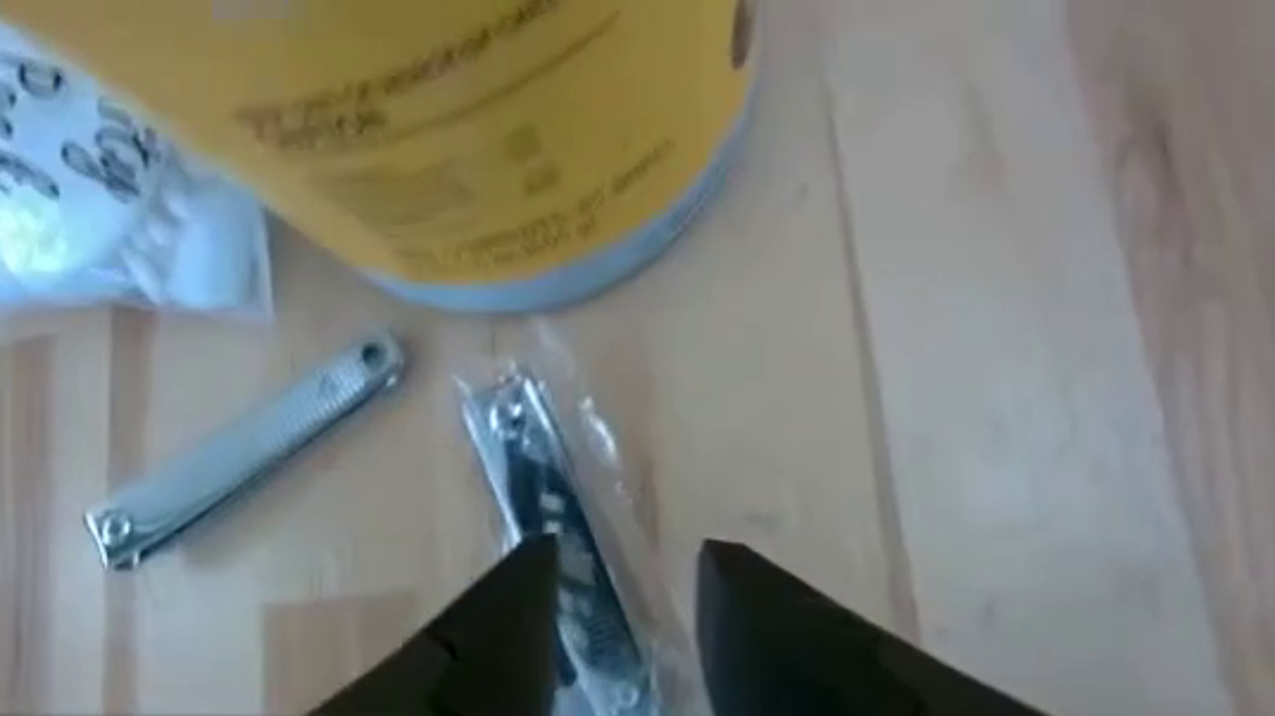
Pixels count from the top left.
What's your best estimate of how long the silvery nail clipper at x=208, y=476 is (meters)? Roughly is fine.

0.08 metres

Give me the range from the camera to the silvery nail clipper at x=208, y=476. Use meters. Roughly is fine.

0.17 metres

